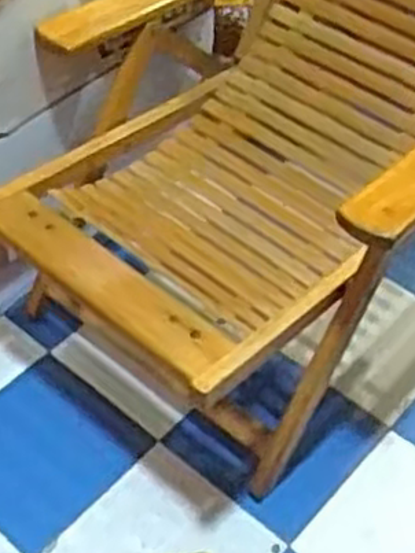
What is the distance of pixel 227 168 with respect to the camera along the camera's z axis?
154.5cm

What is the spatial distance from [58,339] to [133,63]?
46.7 centimetres

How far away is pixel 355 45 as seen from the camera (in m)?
1.515

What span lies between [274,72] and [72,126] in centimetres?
33.8

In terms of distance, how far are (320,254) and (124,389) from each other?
1.238 ft

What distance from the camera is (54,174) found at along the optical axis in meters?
1.352

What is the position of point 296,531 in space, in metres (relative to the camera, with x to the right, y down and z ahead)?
(0.122, 0.348, 1.367)

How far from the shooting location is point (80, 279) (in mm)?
1269

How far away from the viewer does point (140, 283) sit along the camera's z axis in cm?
124.6

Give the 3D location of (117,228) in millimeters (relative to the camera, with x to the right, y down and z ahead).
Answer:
(-128, -70, 1392)

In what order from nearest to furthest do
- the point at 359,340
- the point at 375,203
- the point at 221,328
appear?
1. the point at 375,203
2. the point at 221,328
3. the point at 359,340

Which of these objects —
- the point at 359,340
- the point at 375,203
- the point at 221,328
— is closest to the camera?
the point at 375,203

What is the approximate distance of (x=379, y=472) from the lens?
1430 millimetres

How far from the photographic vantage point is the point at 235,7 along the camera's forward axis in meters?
1.653

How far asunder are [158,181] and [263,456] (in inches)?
17.75

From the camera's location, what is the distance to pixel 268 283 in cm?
136.4

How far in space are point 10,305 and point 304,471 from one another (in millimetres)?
524

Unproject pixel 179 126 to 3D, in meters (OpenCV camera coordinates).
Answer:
(-0.045, -0.237, 1.521)

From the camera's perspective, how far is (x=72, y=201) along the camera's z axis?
1360mm

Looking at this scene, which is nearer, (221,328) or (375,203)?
(375,203)

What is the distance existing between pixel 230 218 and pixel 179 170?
0.392 feet
